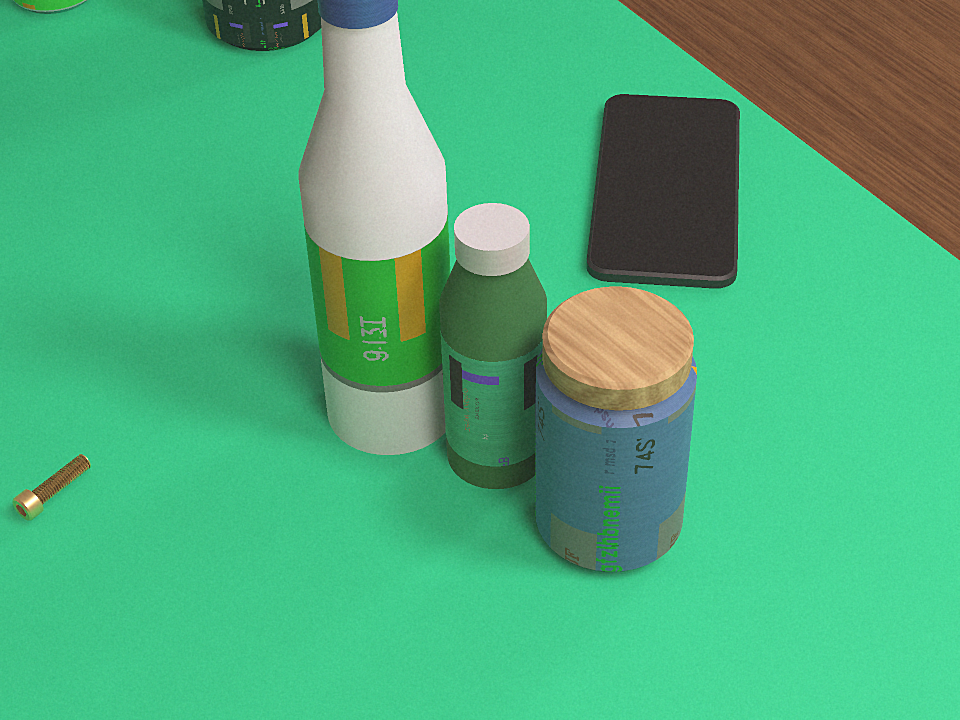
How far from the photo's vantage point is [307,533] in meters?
0.709

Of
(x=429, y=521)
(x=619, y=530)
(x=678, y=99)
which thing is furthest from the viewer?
(x=678, y=99)

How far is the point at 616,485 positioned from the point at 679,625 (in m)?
0.069

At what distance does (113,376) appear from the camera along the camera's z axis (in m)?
0.783

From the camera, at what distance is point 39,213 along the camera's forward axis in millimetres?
874

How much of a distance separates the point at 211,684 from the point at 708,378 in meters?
0.274

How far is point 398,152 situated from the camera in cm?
64.0

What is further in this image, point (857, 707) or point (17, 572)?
point (17, 572)

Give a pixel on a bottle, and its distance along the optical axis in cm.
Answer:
[375, 237], 65.4 cm

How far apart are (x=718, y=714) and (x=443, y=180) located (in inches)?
9.37

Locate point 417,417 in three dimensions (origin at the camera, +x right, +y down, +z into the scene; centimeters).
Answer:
(-2.8, 2.6, 73.0)

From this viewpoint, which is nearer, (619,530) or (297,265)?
(619,530)

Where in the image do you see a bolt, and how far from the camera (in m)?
(49, 488), 0.720 m

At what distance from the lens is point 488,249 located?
2.102 ft

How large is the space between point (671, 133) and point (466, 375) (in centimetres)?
27.8

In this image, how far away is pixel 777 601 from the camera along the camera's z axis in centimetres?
67.7

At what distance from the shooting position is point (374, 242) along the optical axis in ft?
2.151

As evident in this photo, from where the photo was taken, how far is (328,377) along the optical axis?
0.727 m

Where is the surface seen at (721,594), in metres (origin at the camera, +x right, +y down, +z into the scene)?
(0.100, 0.097, 0.680)
